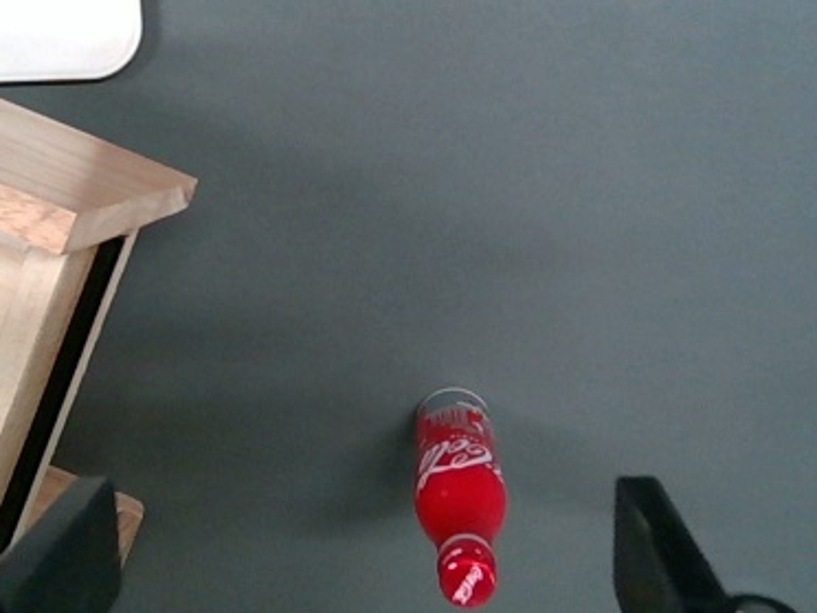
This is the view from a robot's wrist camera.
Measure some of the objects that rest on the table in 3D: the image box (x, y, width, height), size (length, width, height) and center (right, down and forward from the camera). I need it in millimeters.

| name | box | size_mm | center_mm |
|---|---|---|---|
| red soda bottle | [415, 389, 92, 220] | [46, 36, 198] | [28, 96, 508] |

